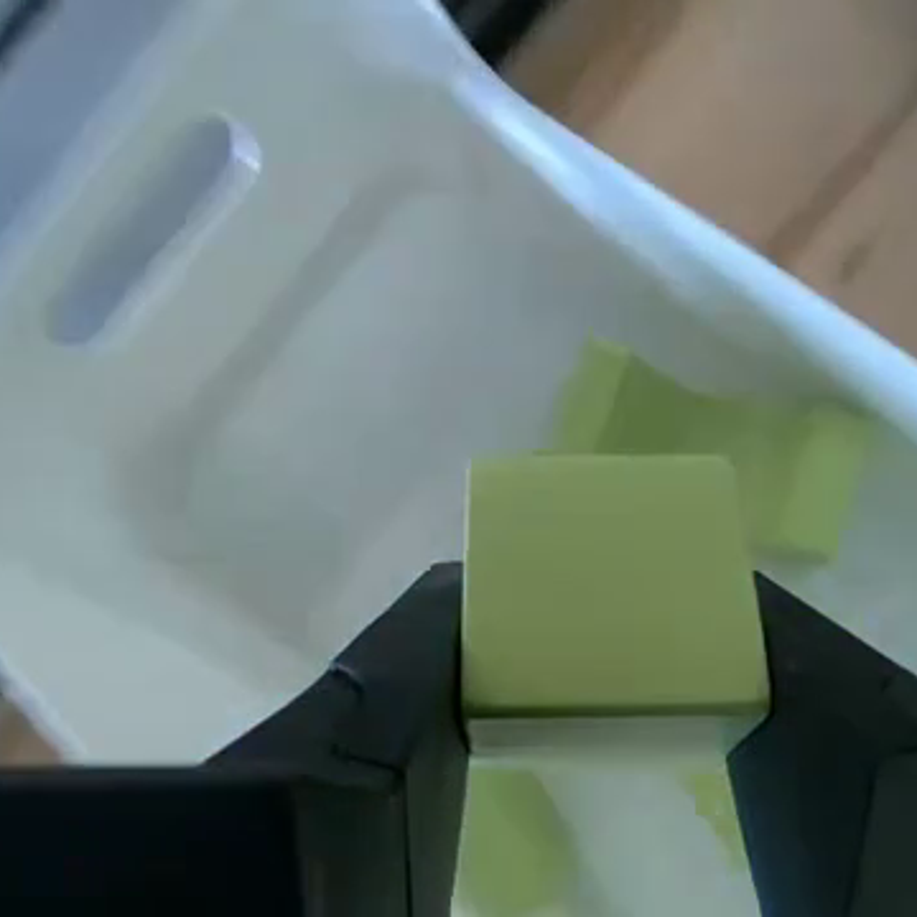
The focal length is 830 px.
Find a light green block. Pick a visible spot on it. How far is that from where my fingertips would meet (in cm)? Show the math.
Where the fingertips would meet: pixel (594, 609), depth: about 11.0 cm
Light green block: pixel (610, 620), depth: about 8.4 cm
Ahead = object depth - fingertip depth = 8.4 - 11.0 = -2.6 cm
Right of the fingertips: about -0.1 cm
Down from the fingertips: about -0.3 cm
Straight-line distance = sqrt(ahead^2 + right^2 + down^2) = sqrt((-2.6)^2 + (-0.1)^2 + (-0.3)^2) = 2.6 cm
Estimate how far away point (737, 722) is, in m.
0.082
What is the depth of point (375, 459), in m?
0.211
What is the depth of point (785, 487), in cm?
17.0
